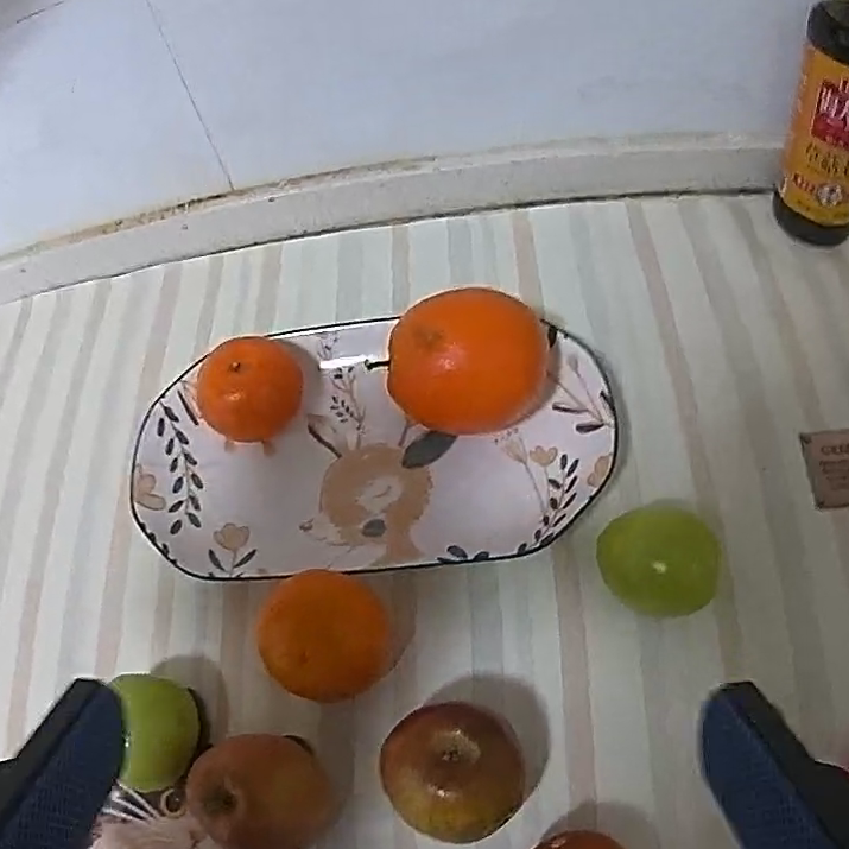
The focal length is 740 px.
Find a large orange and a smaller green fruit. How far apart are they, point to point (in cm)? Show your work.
Large orange: pixel (464, 353), depth ≈ 36.0 cm
Smaller green fruit: pixel (656, 556), depth ≈ 32.8 cm
Difference in the image plane ≈ 13.1 cm
Depth difference = 36.0 - 32.8 = 3.2 cm
Total distance = √(difference in the image plane² + depth difference²) = √(13.1² + 3.2²) = 13.5 cm
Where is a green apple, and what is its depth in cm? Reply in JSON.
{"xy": [162, 711], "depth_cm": 33.5}
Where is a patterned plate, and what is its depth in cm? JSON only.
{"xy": [353, 486], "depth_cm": 41.3}
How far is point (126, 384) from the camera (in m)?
0.49
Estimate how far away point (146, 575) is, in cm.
41.8
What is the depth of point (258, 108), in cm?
43.1
